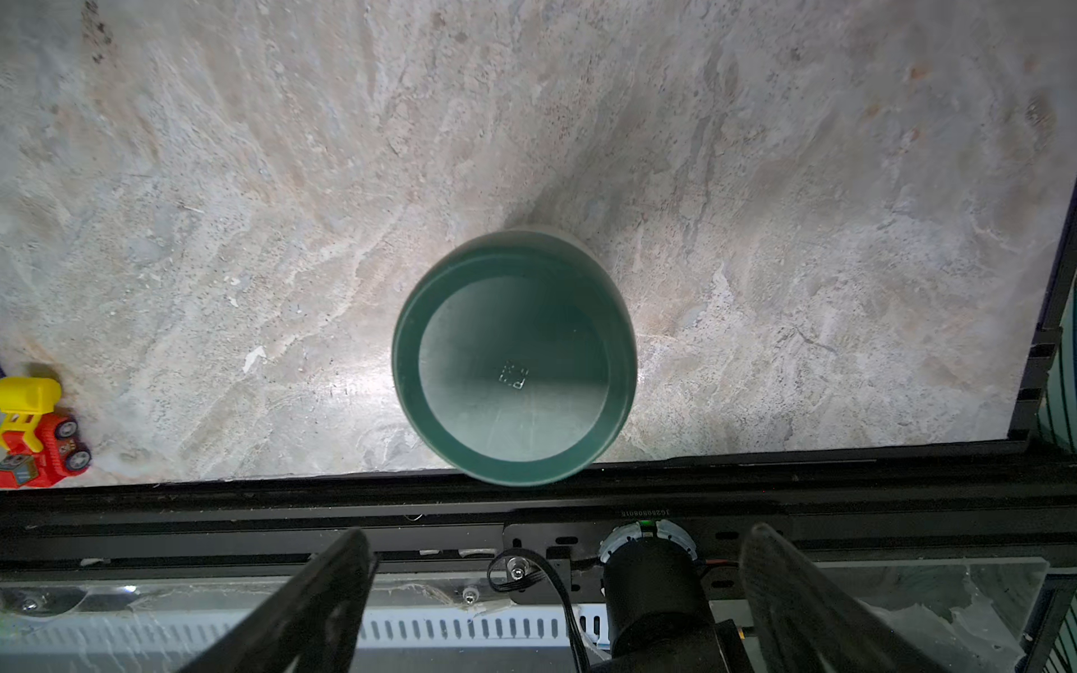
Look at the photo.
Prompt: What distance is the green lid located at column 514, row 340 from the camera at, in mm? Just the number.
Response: 117

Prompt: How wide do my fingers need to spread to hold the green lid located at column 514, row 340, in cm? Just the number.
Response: 8

